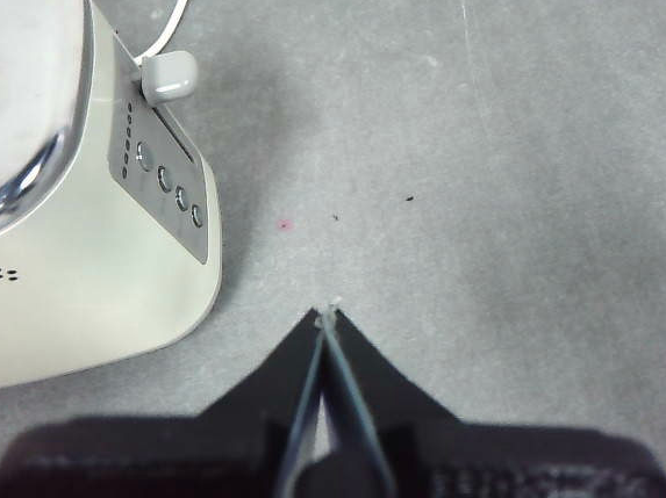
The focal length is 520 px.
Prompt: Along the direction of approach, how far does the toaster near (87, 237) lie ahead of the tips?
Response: It's 0.089 metres.

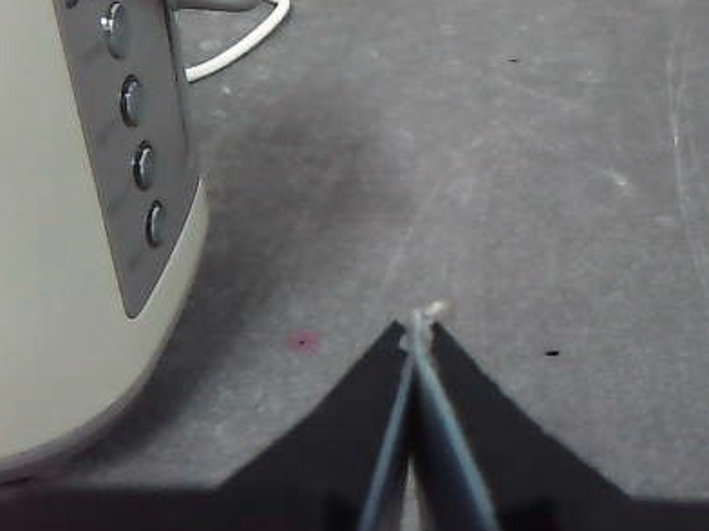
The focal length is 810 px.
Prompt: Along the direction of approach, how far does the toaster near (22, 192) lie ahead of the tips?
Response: It's 0.061 metres.

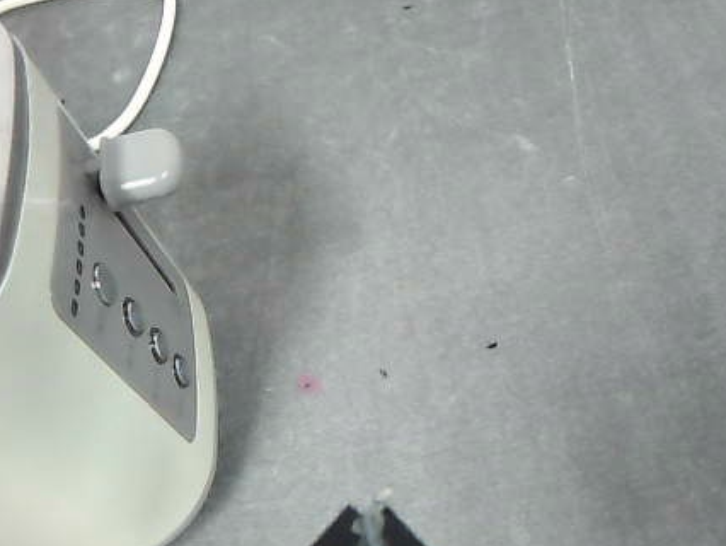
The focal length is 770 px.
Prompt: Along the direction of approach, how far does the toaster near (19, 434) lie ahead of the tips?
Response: It's 0.092 metres.

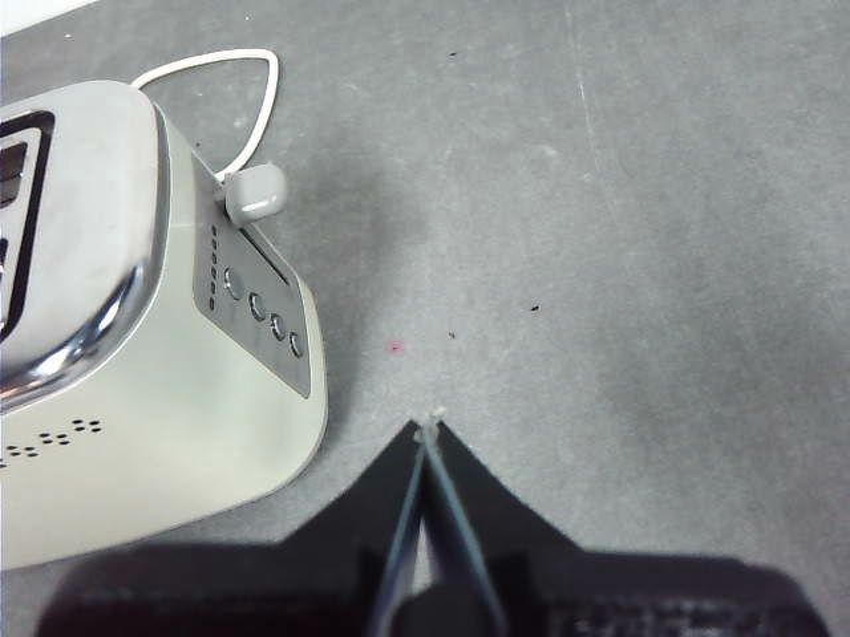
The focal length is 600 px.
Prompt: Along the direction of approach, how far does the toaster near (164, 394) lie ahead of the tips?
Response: It's 0.087 metres.

